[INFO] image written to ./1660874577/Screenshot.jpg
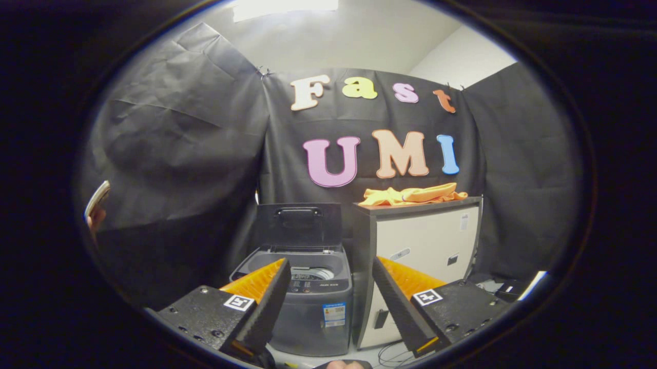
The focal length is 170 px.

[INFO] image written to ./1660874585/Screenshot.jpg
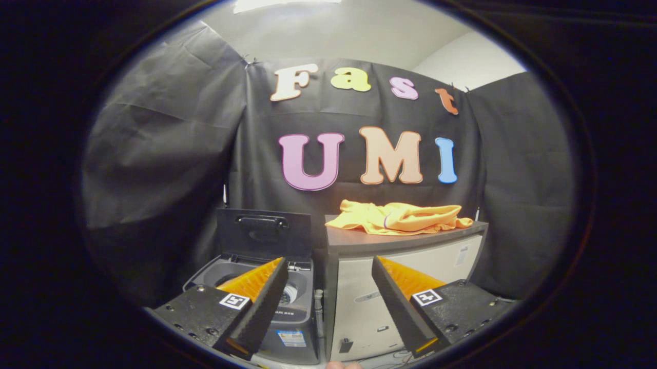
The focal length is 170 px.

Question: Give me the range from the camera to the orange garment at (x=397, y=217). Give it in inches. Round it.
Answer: Around 11 inches.

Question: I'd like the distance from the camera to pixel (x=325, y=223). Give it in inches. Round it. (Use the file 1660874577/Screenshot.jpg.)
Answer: Around 26 inches.

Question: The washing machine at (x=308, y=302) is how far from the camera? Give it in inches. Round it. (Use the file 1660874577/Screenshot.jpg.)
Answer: Around 14 inches.

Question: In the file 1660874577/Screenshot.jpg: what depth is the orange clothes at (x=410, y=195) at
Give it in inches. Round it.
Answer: Around 15 inches.

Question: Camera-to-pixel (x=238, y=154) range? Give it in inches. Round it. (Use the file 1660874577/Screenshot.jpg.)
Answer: Around 25 inches.

